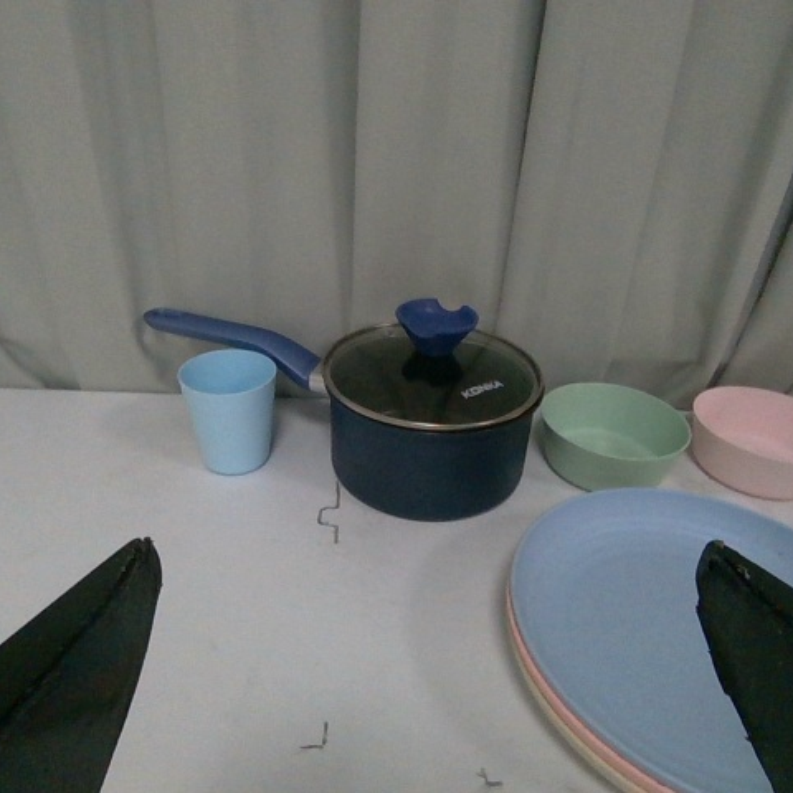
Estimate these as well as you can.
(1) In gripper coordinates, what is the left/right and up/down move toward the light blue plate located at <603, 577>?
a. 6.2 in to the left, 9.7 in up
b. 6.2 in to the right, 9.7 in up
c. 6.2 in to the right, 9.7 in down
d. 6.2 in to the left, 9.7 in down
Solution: c
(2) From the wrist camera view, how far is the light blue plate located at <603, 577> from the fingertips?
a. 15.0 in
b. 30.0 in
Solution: a
